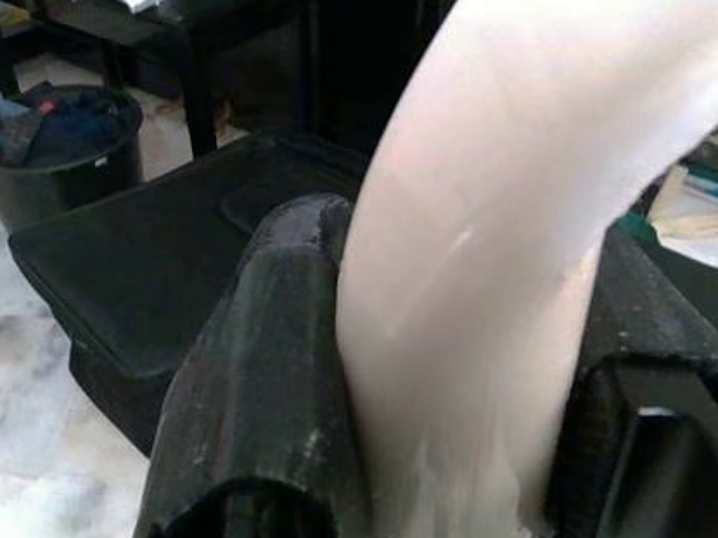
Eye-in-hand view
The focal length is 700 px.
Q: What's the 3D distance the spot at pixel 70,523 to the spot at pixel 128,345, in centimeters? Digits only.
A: 28.1
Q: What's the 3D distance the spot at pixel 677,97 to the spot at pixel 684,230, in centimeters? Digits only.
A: 101.2
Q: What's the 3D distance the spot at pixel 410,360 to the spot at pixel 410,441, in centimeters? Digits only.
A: 0.8
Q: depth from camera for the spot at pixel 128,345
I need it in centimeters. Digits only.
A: 80.1
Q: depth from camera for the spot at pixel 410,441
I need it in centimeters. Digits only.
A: 6.4
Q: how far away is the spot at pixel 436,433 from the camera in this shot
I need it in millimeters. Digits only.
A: 62
